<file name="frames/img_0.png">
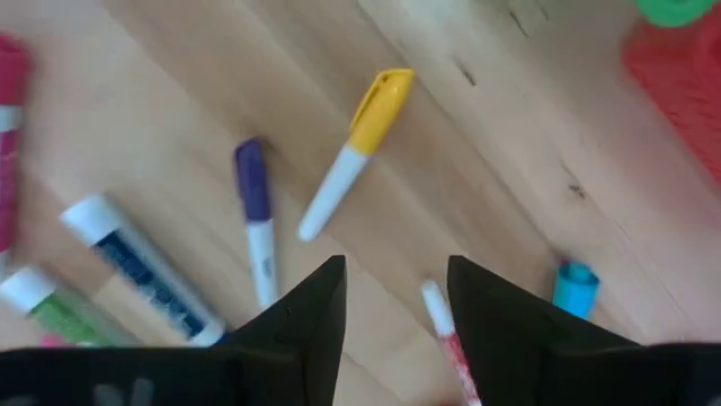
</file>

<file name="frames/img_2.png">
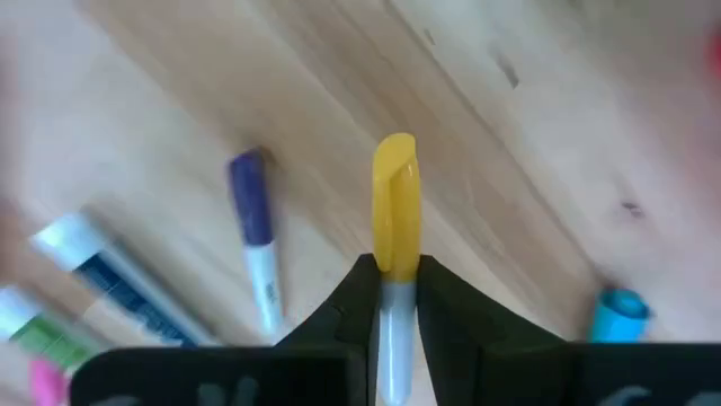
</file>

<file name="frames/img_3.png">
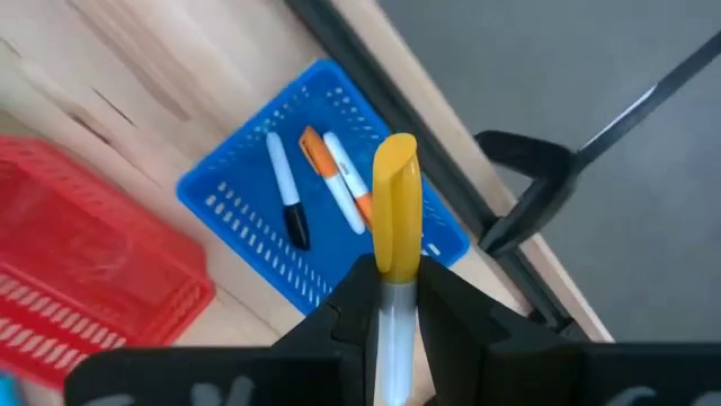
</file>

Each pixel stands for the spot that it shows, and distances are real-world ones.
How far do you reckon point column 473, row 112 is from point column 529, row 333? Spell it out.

forty-seven inches

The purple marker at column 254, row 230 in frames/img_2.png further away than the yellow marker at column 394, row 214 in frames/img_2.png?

yes

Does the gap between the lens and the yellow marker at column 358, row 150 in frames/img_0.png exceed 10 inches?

no

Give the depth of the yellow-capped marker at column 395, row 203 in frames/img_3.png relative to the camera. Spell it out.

three inches

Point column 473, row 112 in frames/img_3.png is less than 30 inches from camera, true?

no

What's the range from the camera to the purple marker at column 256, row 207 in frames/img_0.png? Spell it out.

six inches

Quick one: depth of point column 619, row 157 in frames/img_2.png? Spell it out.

five inches

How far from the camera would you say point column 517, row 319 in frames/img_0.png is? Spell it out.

three inches

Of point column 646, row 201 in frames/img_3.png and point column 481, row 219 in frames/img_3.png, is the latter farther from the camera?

no

